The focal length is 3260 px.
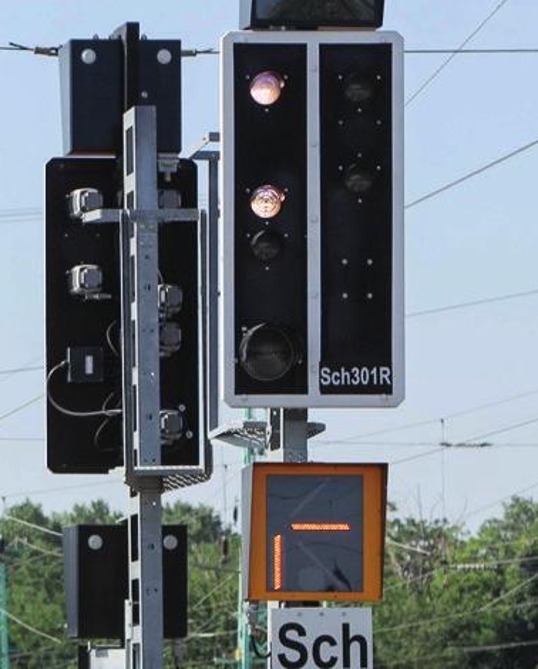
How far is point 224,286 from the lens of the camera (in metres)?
14.8

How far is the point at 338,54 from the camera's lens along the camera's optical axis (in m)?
15.2

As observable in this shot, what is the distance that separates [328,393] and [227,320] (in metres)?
0.58

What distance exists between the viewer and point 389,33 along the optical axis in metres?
15.3

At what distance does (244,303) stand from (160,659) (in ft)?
9.55

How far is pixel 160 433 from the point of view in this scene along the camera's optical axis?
16727 millimetres

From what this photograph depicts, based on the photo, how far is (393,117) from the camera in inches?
597

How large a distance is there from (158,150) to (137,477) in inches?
70.7

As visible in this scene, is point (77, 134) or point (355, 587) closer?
point (355, 587)

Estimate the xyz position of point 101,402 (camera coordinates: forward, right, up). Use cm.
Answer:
(1740, -89, -36)

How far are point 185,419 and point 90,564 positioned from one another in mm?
1004

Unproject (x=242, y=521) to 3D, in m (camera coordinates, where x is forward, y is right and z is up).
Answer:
(14.57, -0.12, -0.84)

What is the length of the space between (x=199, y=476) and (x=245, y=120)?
8.19 ft

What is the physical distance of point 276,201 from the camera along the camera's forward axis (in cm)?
1488

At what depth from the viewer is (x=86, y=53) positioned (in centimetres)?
1746

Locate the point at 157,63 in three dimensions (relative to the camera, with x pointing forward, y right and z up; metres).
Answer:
(17.52, -0.60, 1.46)

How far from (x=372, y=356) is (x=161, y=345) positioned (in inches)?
84.4

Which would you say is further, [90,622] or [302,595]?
[90,622]

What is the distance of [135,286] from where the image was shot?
16751 mm

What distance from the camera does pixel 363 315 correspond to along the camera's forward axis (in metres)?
15.0
